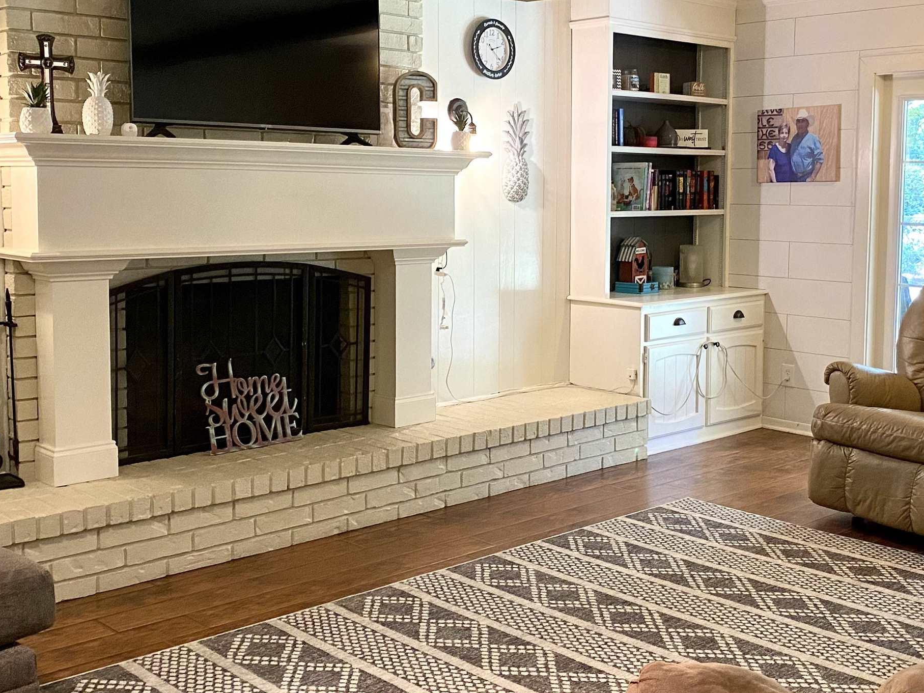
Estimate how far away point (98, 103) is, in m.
4.093
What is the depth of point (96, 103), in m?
4.093
